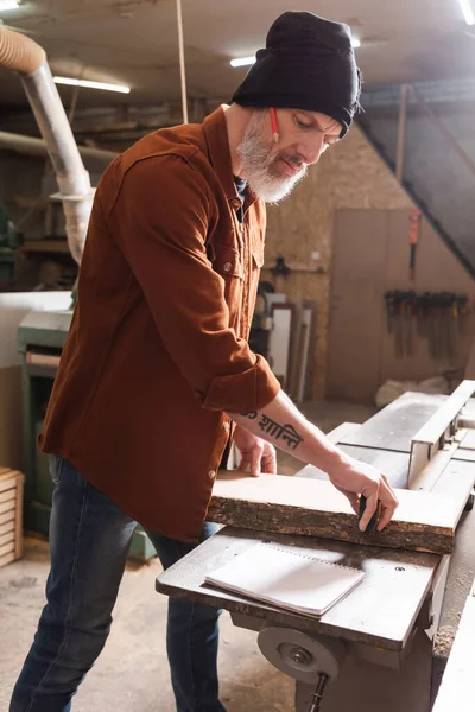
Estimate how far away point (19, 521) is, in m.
2.81
